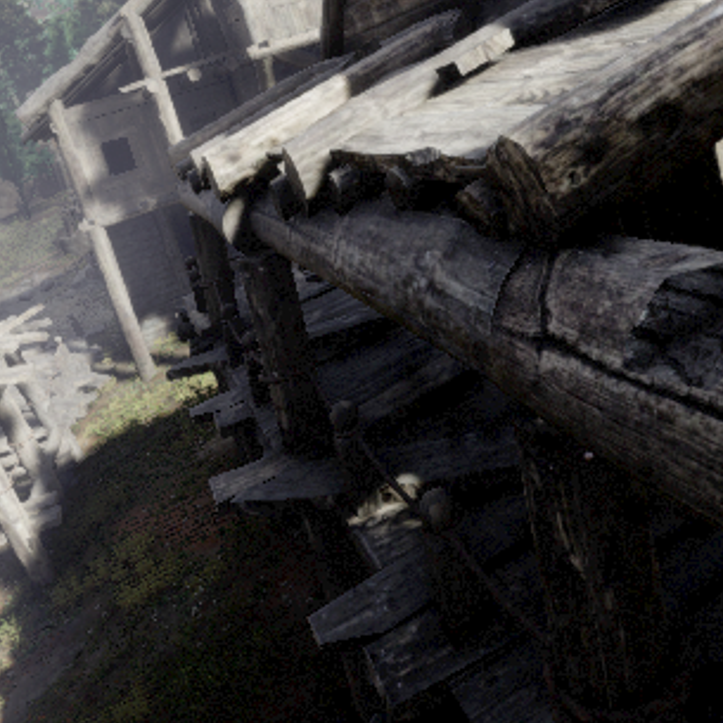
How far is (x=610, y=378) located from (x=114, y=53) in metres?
22.2

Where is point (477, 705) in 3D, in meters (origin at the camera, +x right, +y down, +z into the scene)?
(0.58, 1.61, 4.01)

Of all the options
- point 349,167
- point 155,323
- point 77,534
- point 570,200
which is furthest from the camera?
point 155,323

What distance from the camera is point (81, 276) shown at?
105 ft

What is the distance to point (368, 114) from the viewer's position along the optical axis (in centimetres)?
431

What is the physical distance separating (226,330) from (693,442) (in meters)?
8.12

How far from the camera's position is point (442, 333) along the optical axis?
2.90 m

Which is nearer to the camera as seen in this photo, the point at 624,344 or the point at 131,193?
the point at 624,344

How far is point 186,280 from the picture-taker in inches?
931

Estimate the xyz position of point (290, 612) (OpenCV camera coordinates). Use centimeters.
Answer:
(-86, 304, 1044)

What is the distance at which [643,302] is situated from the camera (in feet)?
6.12

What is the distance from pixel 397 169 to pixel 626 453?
73.1 inches

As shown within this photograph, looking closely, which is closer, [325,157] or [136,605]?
[325,157]

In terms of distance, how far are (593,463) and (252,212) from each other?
165 inches

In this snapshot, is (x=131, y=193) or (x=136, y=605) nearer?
(x=136, y=605)

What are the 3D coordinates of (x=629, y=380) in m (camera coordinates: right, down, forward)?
(0.64, 0.04, 1.81)

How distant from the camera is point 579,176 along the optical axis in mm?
2233

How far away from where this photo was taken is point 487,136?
2.80 metres

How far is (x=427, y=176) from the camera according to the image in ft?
10.1

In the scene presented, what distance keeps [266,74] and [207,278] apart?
7818 millimetres

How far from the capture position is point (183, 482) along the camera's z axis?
15361mm

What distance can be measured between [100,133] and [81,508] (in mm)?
9528

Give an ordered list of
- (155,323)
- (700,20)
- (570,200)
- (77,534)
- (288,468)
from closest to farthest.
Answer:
(570,200) < (700,20) < (288,468) < (77,534) < (155,323)
